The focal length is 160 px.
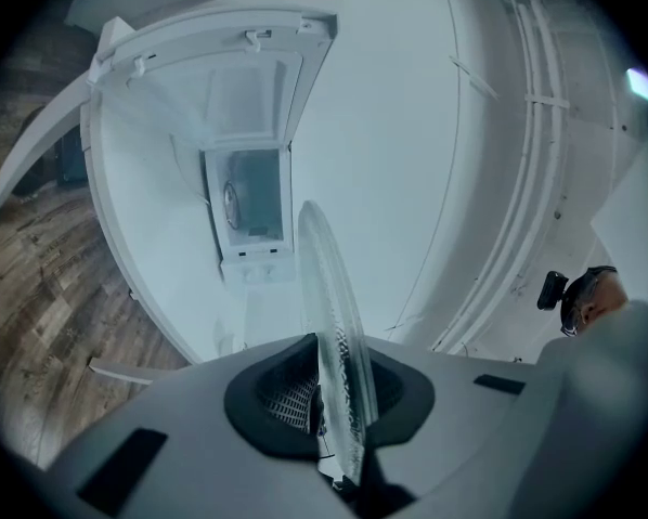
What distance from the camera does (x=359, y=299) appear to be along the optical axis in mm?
1228

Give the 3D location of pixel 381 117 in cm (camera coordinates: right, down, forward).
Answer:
(28.6, -68.8, 62.1)

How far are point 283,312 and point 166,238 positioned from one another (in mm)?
925

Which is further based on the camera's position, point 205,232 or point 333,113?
point 333,113

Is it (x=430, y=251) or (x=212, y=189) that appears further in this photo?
(x=430, y=251)

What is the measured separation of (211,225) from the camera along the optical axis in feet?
1.480

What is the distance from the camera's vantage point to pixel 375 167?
74.7 centimetres

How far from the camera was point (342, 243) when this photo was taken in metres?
0.920

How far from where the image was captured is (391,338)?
185.7 cm

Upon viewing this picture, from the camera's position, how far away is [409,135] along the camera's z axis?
702 millimetres

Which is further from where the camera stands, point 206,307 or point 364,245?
point 364,245

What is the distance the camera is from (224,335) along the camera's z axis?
0.426 metres

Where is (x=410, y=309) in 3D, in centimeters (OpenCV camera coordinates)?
(92.0, 53.4, 160.5)

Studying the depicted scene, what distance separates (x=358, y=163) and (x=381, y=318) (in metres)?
1.351

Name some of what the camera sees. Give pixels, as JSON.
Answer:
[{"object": "plate", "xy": [331, 296]}]

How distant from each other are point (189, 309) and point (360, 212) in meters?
0.830

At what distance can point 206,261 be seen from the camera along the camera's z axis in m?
0.393

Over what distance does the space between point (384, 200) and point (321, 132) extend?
1.599 feet
